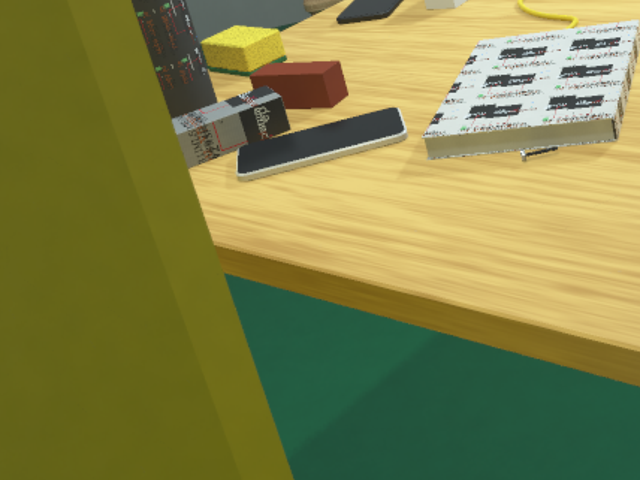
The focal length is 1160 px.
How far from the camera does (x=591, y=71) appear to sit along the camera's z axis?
100.7 cm

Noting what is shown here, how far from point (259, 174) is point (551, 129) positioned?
266 millimetres

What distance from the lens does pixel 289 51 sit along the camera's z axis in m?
1.372

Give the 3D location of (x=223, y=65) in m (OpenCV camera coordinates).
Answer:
(-0.111, -0.202, 1.347)

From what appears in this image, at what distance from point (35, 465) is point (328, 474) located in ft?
4.722

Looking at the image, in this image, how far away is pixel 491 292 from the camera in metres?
0.757

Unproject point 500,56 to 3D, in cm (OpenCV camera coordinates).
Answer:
(17.4, -17.8, 110.4)

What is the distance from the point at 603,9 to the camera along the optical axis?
121.9cm

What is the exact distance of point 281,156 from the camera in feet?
3.448

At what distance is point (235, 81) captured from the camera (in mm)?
1318

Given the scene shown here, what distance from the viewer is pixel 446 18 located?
1333 mm

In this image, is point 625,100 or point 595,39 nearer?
point 625,100

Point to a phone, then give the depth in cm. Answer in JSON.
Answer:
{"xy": [377, 0], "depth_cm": 144.7}

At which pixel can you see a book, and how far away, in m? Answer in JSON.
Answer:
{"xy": [539, 91], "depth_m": 0.995}

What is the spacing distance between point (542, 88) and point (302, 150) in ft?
0.729

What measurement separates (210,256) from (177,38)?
0.844m

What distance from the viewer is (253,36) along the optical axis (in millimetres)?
1324
